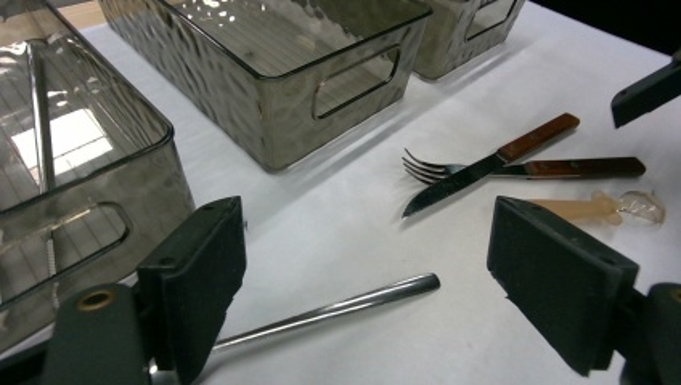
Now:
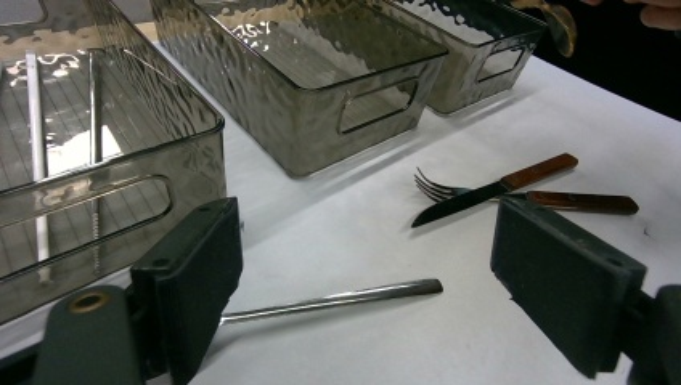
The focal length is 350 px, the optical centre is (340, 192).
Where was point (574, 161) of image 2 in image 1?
[575, 121]
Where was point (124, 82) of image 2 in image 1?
[71, 77]
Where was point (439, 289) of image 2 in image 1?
[436, 285]
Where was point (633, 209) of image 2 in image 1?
[640, 170]
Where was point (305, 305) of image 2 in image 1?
[293, 322]
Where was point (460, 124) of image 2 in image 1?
[450, 89]
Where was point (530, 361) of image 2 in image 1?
[537, 355]
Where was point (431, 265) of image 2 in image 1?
[426, 258]
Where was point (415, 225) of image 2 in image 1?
[407, 213]
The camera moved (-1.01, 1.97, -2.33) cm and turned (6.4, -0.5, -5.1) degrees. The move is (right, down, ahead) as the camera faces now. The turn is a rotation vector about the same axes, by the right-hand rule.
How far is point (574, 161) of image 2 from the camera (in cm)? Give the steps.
Same point in image 1: (575, 121)
Lens distortion: small
Corrected for the turn = (575, 121) rotated by (-6.4, 0.5, 5.1) degrees = (580, 182)
Shift in y = 182 - 161 = 21 px
Pixels from centre = 182 - 192 = -10 px
Depth = (focal length * move down - pixels from centre * move ahead) / shift = (350 * 1.97 - (-10) * (-2.33)) / 21 = (689.5 - 23.3) / 21 = 666.2 / 21 = 31.7 cm
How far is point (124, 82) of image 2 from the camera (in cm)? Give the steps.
Same point in image 1: (71, 77)
Lens distortion: small
Corrected for the turn = (71, 77) rotated by (-6.4, 0.5, 5.1) degrees = (94, 97)
Shift in x = 94 - 124 = -30 px
Pixels from centre = 94 - 340 = -246 px
Depth = (focal length * move right - pixels from centre * move ahead) / shift = (350 * (-1.01) - (-246) * (-2.33)) / (-30) = (-353.5 - 573.18) / (-30) = -926.68 / (-30) = 30.9 cm
